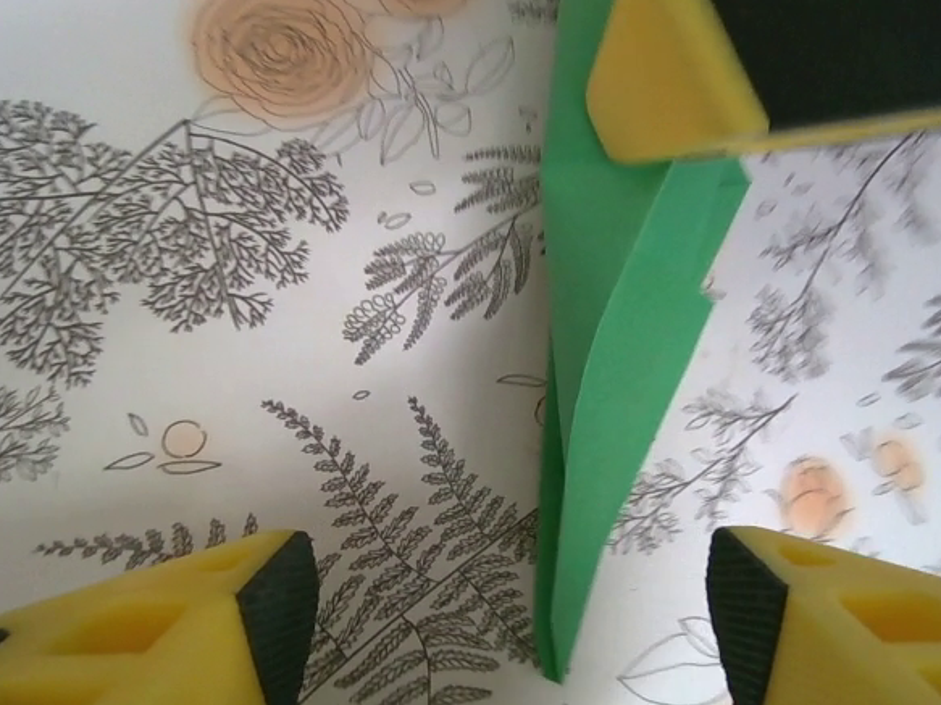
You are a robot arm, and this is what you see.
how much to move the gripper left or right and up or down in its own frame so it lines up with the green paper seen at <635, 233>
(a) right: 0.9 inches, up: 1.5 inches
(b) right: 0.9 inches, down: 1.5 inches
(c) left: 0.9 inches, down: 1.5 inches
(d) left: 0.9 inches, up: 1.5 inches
a
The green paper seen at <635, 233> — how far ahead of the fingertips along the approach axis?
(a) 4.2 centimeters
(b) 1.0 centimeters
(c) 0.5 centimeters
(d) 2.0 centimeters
a
